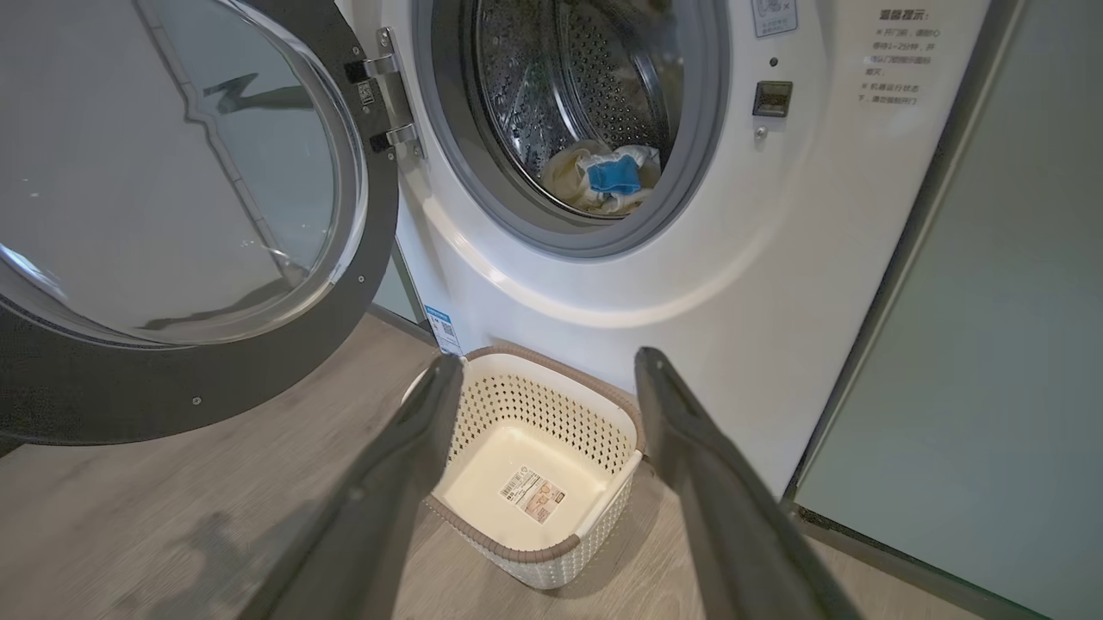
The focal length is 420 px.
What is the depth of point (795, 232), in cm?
28.9
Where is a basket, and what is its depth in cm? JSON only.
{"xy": [530, 493], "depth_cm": 56.9}
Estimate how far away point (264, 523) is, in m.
0.597
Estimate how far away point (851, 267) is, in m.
0.280
